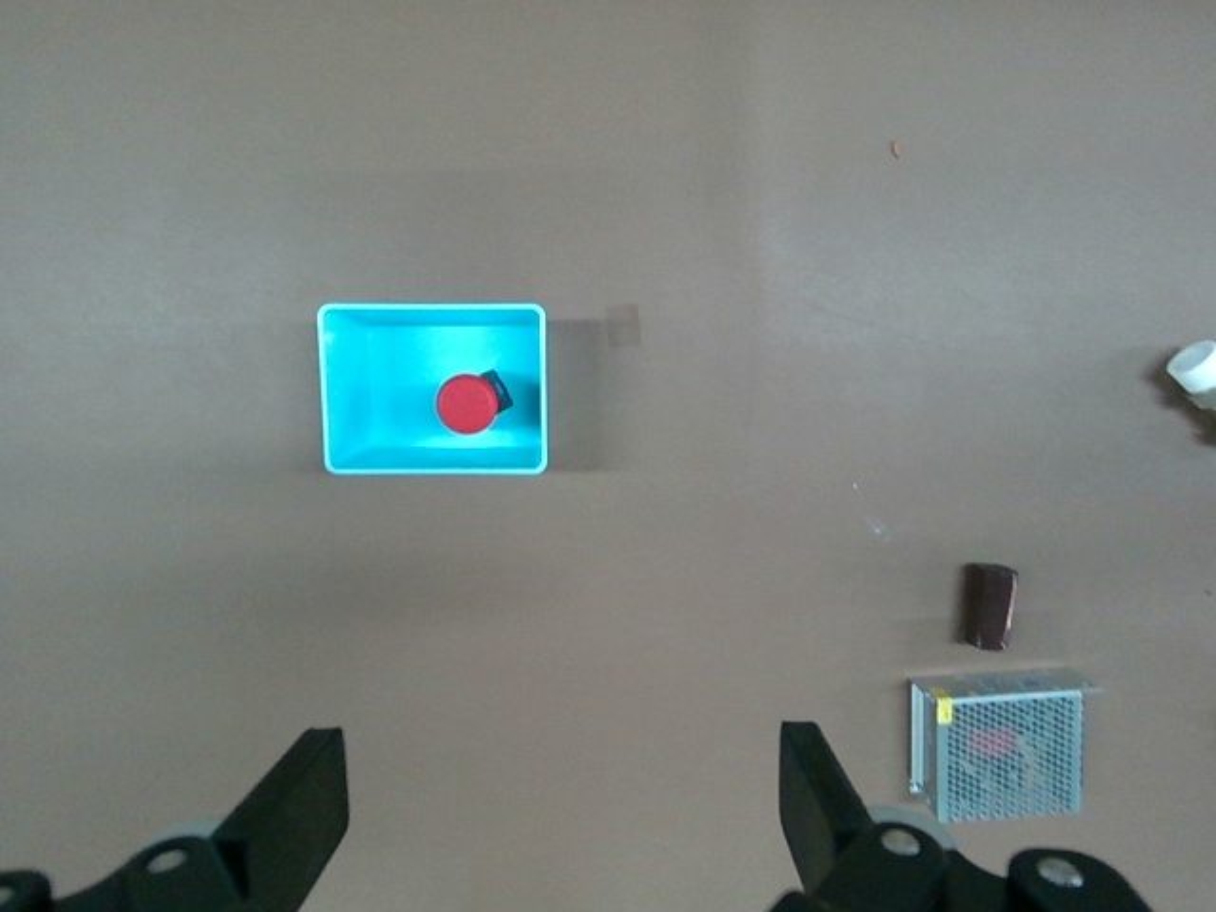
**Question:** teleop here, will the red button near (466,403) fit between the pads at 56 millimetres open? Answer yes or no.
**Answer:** Yes.

